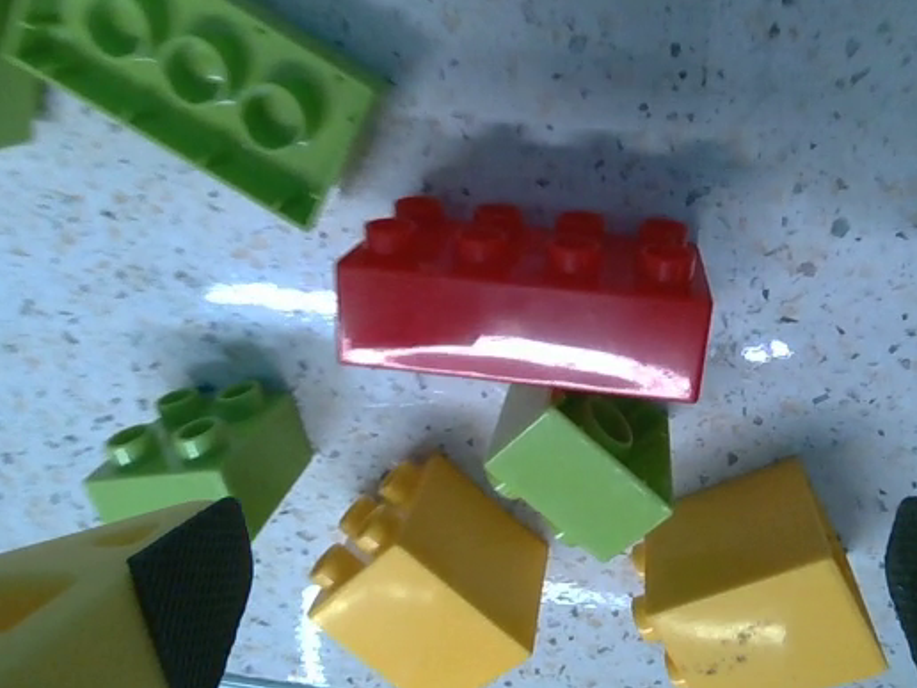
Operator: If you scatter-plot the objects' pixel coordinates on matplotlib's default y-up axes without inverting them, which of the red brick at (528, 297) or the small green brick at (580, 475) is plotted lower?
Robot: the red brick
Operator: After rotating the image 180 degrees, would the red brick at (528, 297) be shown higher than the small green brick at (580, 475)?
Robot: no
